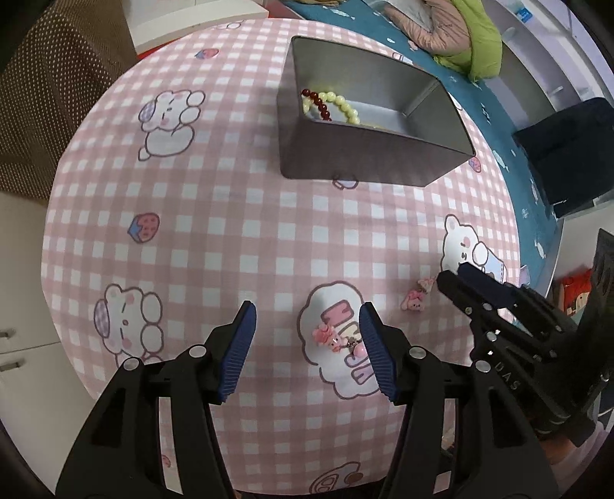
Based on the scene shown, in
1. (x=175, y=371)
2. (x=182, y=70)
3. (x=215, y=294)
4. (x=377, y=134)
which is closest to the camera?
(x=175, y=371)

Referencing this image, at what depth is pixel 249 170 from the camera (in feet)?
0.543

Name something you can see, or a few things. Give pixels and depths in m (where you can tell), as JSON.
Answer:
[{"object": "pale yellow bead bracelet", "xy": [343, 105]}, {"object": "red-topped bench", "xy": [191, 27]}, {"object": "grey metal tin", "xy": [368, 153], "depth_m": 0.143}, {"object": "small pink bunny clip", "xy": [415, 303], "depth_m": 0.176}, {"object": "pink checked cloth", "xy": [215, 214], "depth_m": 0.154}, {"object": "dark red bead bracelet", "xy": [318, 103]}]

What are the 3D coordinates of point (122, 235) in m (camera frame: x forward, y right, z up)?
(0.133, -0.135, 0.008)

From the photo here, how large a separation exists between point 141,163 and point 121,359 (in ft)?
0.494

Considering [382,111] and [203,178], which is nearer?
[203,178]

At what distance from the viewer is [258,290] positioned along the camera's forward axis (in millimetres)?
152

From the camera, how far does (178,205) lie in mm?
148

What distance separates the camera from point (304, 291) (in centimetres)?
16.0

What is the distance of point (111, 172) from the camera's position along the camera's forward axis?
0.136m

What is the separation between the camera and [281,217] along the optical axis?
0.542 ft

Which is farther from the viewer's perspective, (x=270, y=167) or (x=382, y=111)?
(x=382, y=111)

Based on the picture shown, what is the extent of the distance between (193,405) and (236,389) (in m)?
0.102

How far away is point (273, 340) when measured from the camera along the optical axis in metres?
0.149

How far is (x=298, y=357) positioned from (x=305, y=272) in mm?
60

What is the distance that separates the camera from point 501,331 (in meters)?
0.094

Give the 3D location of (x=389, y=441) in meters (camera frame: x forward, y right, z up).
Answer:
(0.152, 0.076, -0.179)

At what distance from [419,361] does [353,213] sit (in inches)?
5.08
